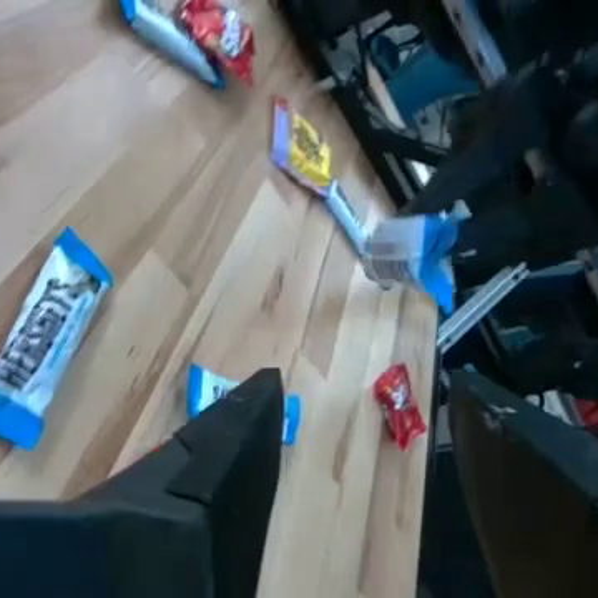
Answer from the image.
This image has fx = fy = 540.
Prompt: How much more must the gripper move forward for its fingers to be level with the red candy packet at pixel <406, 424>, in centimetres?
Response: Roughly 33.9 cm.

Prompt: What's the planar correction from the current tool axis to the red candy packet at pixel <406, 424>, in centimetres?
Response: 6.7 cm right / 22.3 cm down.

